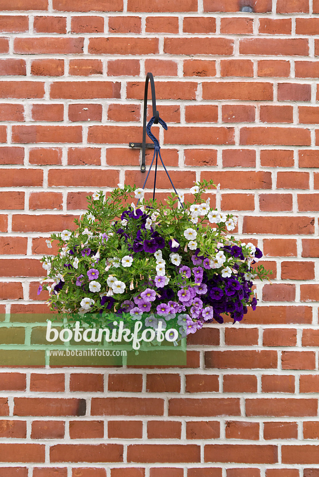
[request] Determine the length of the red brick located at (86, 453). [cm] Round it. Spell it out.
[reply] twenty-three centimetres
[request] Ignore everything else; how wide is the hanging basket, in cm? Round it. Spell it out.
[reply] sixty-nine centimetres
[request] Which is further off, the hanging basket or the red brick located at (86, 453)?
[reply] the red brick
